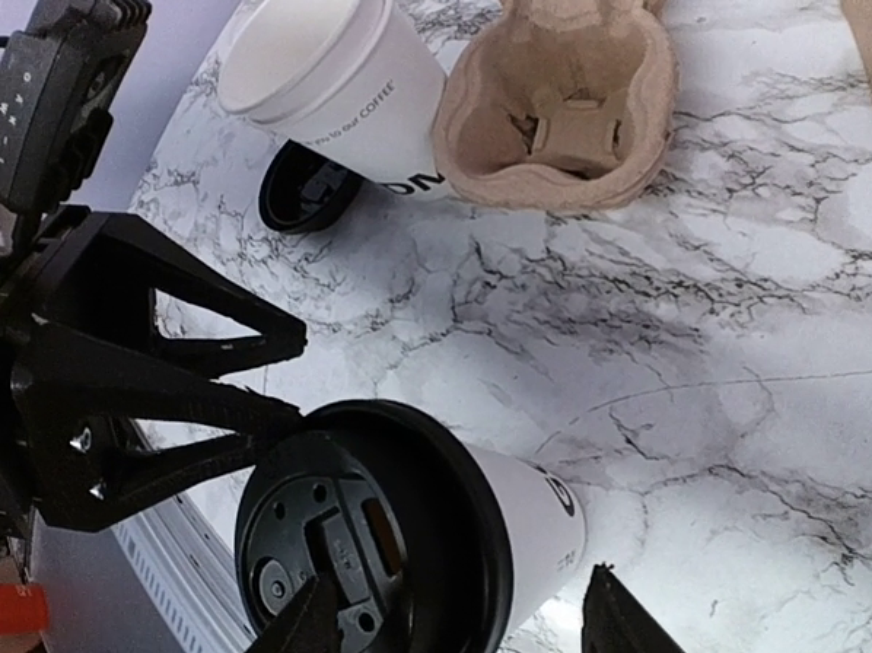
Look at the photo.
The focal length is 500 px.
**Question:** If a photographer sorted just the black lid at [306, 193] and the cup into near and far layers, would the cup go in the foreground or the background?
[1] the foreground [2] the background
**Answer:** [1] the foreground

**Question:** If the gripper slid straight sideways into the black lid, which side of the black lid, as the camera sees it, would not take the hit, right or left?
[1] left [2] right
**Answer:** [1] left

